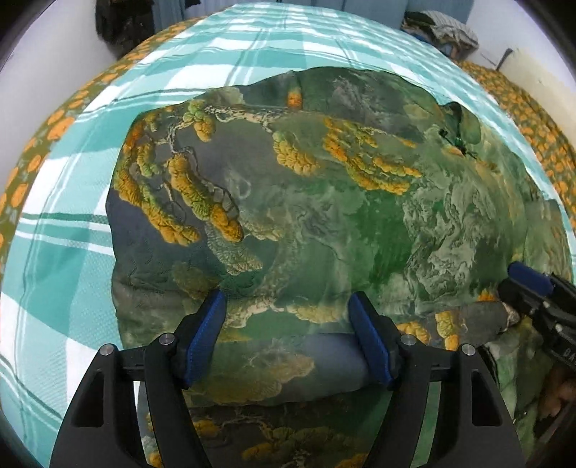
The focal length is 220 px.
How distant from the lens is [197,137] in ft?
0.356

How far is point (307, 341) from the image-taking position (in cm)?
9.3

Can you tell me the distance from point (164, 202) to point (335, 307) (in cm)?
9.9

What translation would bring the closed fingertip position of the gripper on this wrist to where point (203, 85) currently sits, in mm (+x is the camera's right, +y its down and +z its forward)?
(-92, -202, 60)

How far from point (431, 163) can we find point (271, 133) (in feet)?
0.351

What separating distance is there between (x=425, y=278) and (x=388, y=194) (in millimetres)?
55

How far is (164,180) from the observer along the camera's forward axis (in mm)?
99

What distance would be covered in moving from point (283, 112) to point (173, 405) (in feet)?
0.487

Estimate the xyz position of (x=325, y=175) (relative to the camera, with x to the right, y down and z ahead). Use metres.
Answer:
(0.020, -0.032, 0.111)

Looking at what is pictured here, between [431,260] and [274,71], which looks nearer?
[431,260]

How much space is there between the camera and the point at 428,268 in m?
0.114

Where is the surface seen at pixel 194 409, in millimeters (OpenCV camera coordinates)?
(-44, 80, 74)

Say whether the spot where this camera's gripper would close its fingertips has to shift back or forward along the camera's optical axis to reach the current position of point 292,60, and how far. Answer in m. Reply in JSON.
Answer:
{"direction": "forward", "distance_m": 0.099}

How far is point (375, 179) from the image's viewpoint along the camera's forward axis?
0.114 meters

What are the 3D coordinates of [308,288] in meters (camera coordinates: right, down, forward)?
(0.010, 0.024, 0.104)

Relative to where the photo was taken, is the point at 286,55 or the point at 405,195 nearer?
the point at 405,195

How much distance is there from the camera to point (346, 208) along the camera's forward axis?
0.110 m

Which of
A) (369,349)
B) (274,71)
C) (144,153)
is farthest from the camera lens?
(274,71)

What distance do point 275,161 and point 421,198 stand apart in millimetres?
87

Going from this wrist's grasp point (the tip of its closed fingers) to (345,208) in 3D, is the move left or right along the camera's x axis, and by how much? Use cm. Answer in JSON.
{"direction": "right", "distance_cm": 3.0}

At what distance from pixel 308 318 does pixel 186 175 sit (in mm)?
93

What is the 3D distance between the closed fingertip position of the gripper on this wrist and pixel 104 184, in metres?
0.171

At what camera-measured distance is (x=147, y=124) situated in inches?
4.25

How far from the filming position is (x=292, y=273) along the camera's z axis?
0.103m

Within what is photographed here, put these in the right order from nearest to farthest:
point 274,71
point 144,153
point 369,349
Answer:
1. point 369,349
2. point 144,153
3. point 274,71

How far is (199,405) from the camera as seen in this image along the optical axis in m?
0.075
